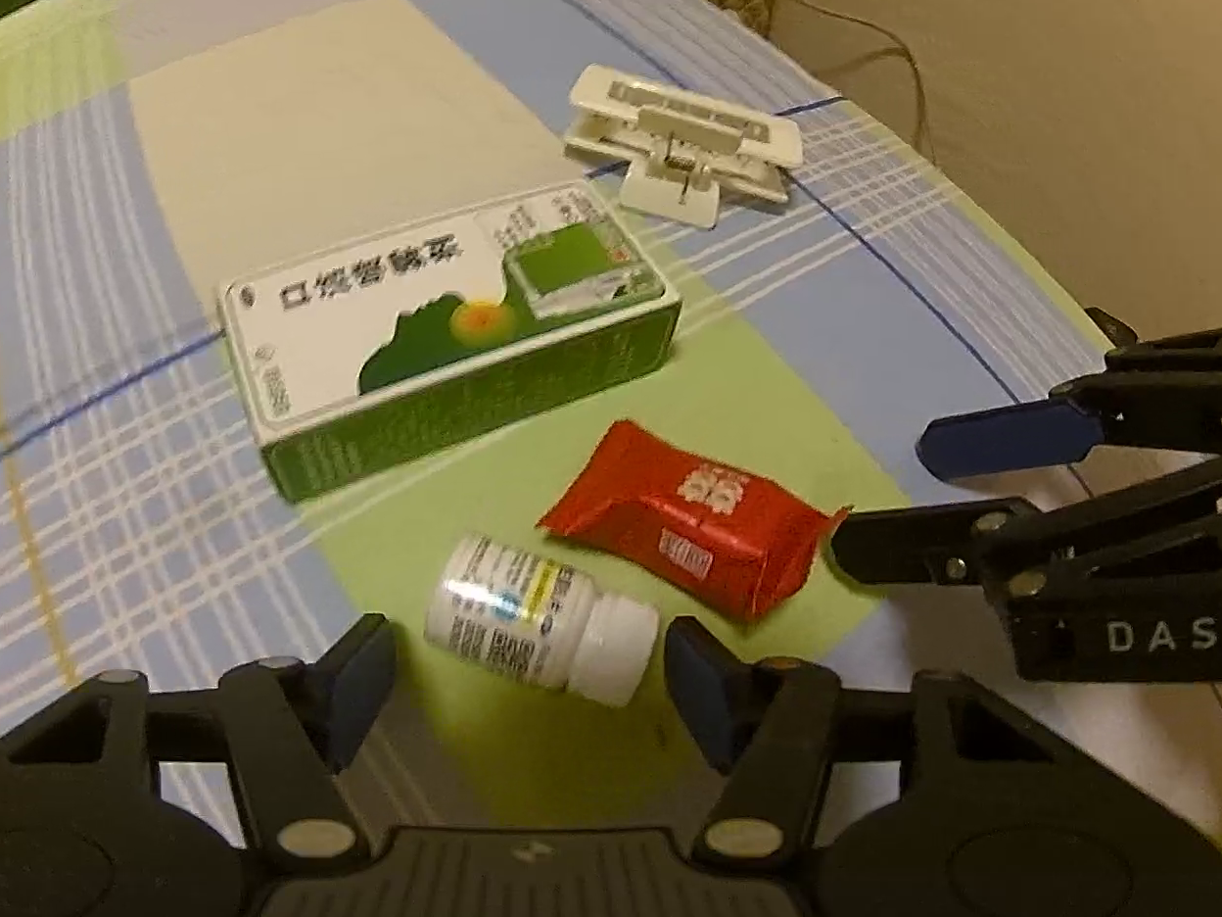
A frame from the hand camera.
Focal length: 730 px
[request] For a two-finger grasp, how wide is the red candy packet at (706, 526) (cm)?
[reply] 2.9 cm
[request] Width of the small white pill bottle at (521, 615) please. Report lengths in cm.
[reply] 2.5 cm
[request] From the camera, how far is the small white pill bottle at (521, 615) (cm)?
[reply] 14.0 cm
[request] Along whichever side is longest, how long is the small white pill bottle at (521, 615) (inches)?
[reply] 1.8 in
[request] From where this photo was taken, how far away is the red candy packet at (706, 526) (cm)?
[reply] 15.1 cm
